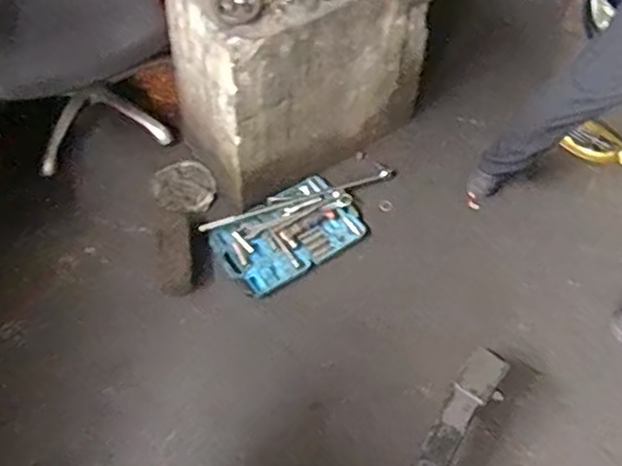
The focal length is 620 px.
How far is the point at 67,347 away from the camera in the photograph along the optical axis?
1680mm

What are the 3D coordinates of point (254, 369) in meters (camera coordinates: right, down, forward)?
(-0.149, 0.359, 1.647)

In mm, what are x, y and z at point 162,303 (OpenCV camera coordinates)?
(-419, 200, 1763)

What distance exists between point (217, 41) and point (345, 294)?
28.91 inches

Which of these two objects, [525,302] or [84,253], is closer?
[525,302]

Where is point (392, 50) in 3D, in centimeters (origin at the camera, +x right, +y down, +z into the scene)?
(23.2, -51.7, 176.3)

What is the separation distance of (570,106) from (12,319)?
5.244 ft

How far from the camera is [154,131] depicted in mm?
2088

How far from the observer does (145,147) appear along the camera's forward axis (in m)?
2.096

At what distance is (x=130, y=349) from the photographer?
5.560 ft

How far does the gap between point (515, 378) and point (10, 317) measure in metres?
1.352

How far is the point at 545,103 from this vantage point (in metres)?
1.700

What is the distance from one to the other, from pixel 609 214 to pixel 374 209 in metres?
0.748

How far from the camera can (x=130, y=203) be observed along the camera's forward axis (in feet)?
6.460

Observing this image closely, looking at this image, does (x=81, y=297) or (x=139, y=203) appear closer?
(x=81, y=297)

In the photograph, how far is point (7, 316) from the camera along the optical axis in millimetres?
1729

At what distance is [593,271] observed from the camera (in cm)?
174.4

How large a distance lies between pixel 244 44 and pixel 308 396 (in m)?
0.877

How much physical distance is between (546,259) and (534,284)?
112 mm

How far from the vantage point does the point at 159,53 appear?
7.222 feet

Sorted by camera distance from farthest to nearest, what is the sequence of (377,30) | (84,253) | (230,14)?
(84,253), (377,30), (230,14)

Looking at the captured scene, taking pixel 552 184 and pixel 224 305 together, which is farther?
pixel 552 184

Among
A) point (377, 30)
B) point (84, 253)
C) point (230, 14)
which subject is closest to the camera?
point (230, 14)
